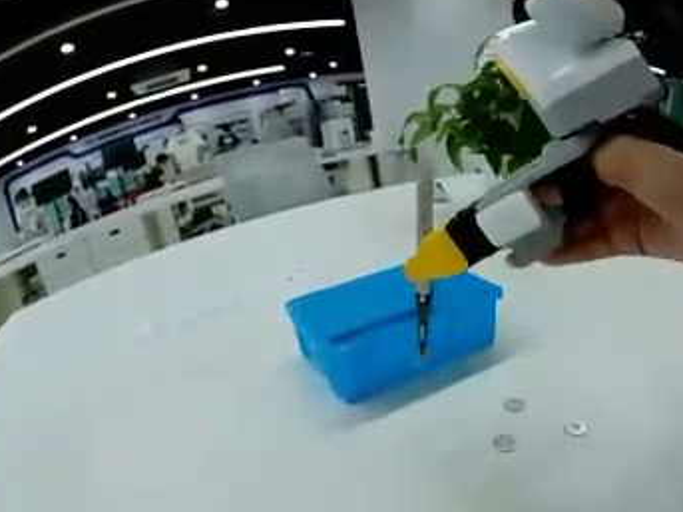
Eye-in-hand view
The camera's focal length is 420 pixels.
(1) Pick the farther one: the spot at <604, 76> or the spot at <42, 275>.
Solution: the spot at <42, 275>
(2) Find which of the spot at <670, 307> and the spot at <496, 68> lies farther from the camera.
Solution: the spot at <496, 68>
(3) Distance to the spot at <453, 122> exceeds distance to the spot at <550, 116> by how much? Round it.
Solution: approx. 56 cm
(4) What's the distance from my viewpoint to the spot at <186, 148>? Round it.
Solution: approx. 476 cm
